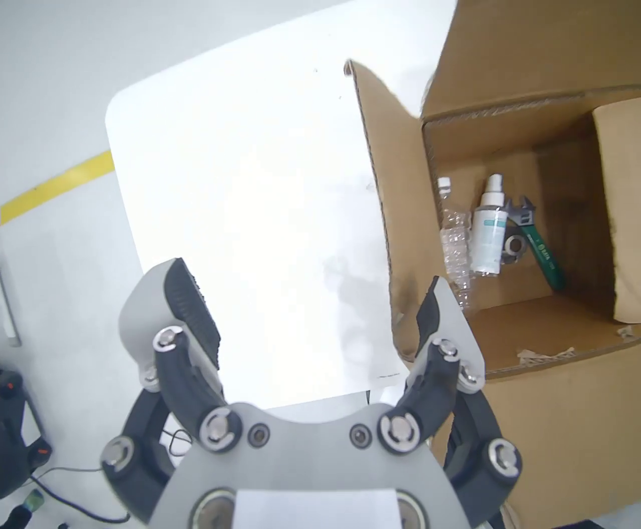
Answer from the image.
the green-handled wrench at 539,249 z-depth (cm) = 32.7
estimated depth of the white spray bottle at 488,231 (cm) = 31.1
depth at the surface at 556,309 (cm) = 28.5
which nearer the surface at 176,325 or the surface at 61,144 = surface at 176,325
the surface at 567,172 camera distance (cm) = 31.2
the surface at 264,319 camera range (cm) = 39.3
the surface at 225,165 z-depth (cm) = 37.7
